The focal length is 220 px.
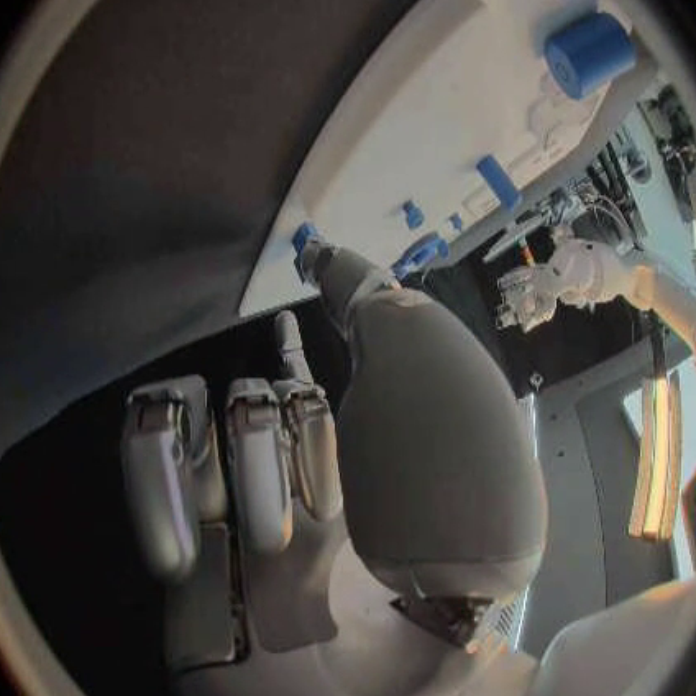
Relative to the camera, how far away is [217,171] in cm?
6.9

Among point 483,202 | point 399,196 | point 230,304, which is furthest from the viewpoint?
point 483,202

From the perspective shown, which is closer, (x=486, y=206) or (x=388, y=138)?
(x=388, y=138)

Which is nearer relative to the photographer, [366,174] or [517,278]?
[366,174]

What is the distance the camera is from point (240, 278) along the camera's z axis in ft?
0.465

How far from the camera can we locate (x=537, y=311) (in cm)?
31.9

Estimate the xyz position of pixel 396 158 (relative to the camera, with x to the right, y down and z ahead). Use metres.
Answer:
(0.023, -0.074, 0.092)

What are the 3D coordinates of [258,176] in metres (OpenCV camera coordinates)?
(-0.040, -0.062, 0.084)

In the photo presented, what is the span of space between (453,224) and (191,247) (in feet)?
0.951

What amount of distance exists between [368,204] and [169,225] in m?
0.103

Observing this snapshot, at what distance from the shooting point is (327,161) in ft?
0.277

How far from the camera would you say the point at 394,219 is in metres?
0.153

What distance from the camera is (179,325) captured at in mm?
136

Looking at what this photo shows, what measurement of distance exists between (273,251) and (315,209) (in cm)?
4.8

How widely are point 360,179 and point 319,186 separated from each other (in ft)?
0.066

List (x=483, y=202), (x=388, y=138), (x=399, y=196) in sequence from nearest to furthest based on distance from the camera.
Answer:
(x=388, y=138), (x=399, y=196), (x=483, y=202)

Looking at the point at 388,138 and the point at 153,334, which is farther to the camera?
the point at 153,334

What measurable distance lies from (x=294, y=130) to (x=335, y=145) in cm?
1.8

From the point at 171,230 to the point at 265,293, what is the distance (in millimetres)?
99

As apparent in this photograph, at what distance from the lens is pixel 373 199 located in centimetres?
11.6

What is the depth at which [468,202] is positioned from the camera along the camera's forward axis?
0.222m

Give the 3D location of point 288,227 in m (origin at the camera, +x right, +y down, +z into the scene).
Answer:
(-0.035, -0.057, 0.121)

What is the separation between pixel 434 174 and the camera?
0.393 ft
